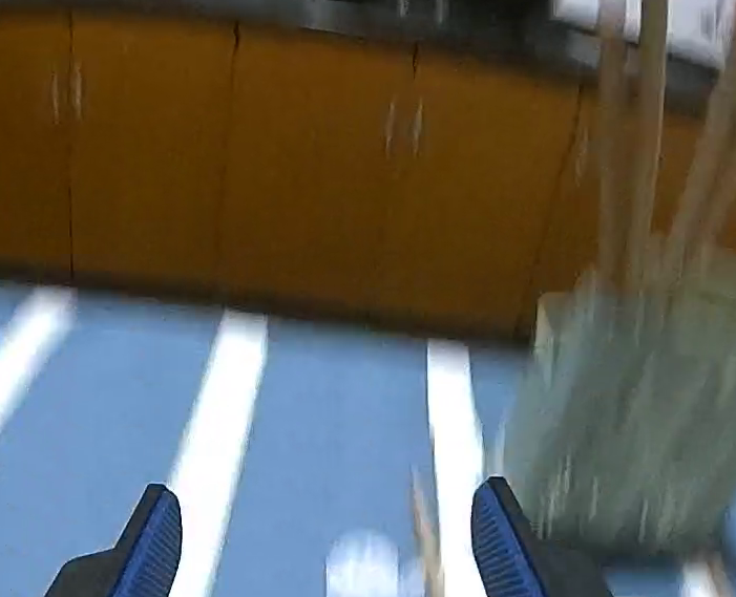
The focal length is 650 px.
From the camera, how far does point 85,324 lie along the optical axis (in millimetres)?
392

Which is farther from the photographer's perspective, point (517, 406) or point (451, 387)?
point (451, 387)

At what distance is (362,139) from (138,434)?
1157 mm

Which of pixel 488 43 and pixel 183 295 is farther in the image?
pixel 183 295

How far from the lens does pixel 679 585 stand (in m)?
0.291

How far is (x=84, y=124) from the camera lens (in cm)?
134.9

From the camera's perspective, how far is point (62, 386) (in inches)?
13.28

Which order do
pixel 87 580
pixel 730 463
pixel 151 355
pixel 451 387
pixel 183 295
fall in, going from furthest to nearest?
pixel 183 295 > pixel 451 387 > pixel 151 355 > pixel 730 463 > pixel 87 580

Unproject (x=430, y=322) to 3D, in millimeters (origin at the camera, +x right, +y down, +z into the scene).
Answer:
(159, 60, 1626)

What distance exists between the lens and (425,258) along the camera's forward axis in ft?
5.035

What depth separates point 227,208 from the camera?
1462mm

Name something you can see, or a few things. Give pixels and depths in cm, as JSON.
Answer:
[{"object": "pale green perforated holder", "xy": [656, 406], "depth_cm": 24.3}]

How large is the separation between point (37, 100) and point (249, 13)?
536mm

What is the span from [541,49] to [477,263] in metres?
0.533

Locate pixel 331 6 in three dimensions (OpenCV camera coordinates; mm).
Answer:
(-74, -652, 1343)

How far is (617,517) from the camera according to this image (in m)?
0.281

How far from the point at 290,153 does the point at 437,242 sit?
15.69 inches

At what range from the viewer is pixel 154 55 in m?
1.284
